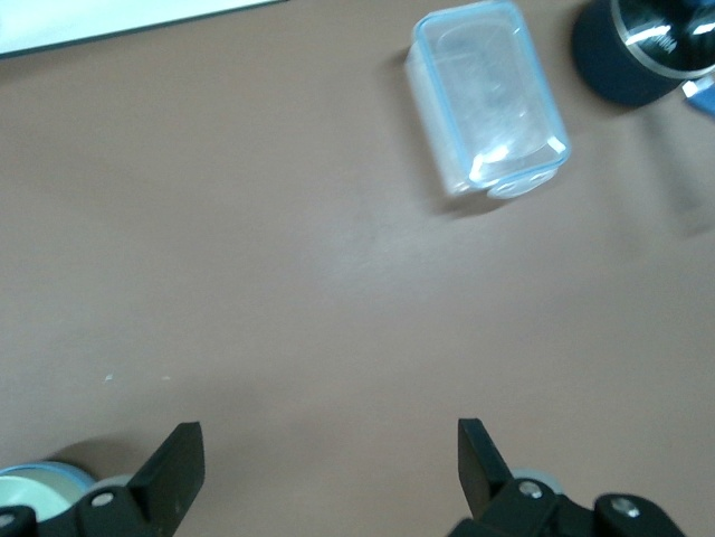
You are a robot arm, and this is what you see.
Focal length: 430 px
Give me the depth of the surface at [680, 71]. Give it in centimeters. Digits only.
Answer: 50.0
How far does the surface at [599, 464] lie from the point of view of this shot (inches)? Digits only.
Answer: 20.6
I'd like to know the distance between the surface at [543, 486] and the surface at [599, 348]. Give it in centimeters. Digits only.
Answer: 50.6
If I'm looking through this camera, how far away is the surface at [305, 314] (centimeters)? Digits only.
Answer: 49.2
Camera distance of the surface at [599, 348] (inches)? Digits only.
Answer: 21.2
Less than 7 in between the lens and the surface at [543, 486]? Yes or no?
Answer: Yes
